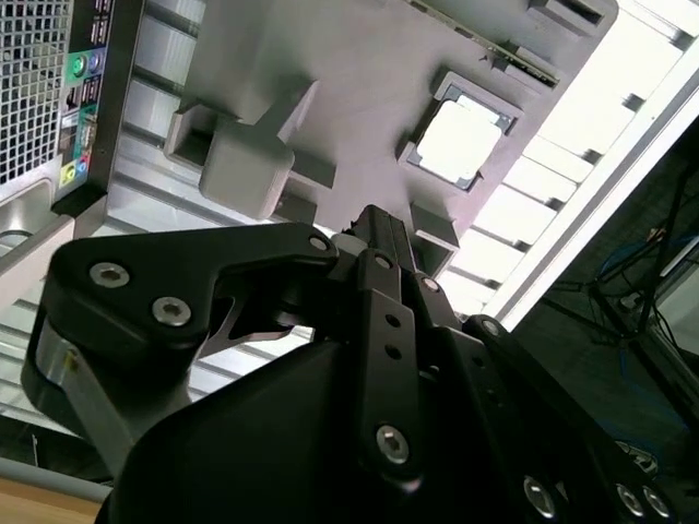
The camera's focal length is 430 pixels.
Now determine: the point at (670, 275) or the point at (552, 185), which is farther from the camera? point at (670, 275)
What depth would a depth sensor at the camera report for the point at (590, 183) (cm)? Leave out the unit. 30.6
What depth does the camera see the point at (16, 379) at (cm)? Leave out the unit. 42.5
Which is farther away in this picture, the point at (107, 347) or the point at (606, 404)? point at (606, 404)
